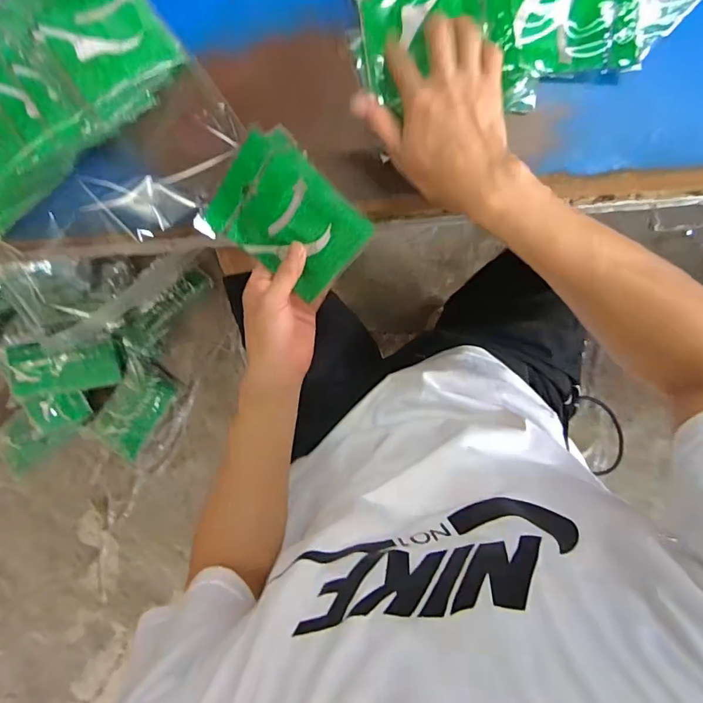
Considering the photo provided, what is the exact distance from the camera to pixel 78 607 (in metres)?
1.318

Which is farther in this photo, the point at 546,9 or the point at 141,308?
the point at 141,308

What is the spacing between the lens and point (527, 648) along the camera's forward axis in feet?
0.726

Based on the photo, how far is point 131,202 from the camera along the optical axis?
1.460 ft

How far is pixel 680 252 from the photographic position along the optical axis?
1088 millimetres

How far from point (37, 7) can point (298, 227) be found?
1.048ft

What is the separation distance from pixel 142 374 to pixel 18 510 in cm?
60.8

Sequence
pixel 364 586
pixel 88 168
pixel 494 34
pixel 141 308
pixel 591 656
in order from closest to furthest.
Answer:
pixel 591 656 → pixel 364 586 → pixel 494 34 → pixel 88 168 → pixel 141 308

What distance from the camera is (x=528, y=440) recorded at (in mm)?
477

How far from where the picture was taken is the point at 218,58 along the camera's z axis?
1.459 ft

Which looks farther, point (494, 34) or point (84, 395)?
point (84, 395)

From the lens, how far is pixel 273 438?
44.4cm

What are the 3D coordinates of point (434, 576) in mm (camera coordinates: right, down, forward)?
(54, 146, 287)

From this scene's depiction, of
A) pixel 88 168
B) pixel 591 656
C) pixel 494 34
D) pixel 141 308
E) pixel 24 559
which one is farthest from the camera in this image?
pixel 24 559

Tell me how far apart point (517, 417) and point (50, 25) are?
60.1 centimetres

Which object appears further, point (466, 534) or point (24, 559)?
point (24, 559)

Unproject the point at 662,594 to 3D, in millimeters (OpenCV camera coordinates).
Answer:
(170, 132, 242)

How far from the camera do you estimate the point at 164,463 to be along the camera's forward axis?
1265 millimetres

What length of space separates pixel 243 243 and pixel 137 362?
88.7cm

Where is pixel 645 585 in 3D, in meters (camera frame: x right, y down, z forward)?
(0.167, 0.133, 0.252)

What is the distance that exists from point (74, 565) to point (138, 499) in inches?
11.43

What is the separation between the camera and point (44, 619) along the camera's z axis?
129.2 cm

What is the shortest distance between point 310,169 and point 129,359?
0.986 meters
